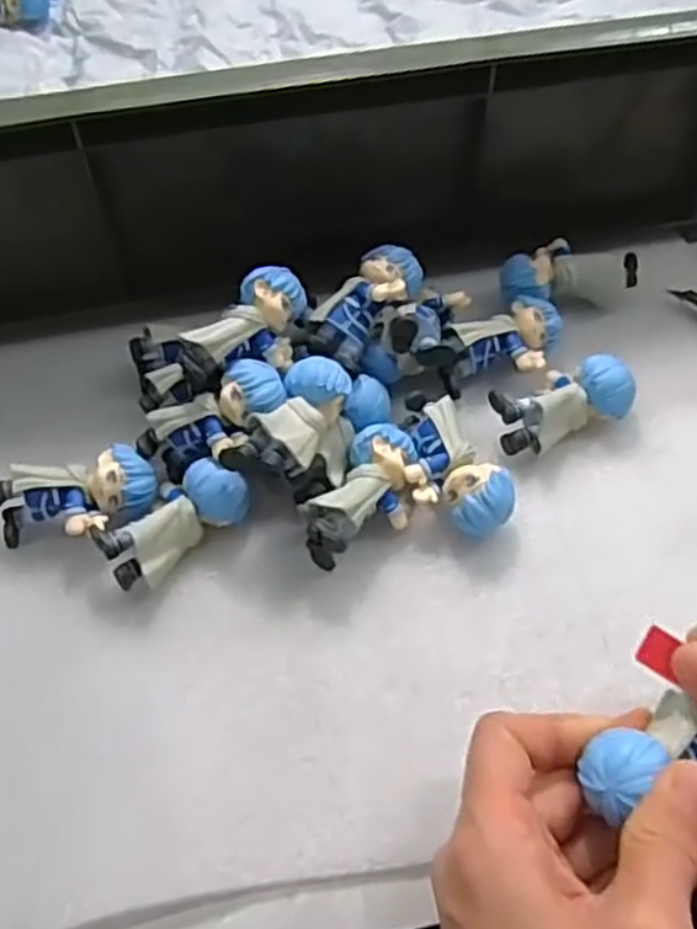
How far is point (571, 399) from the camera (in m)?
0.354
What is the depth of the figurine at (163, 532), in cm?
33.8
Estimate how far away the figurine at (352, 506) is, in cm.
33.8
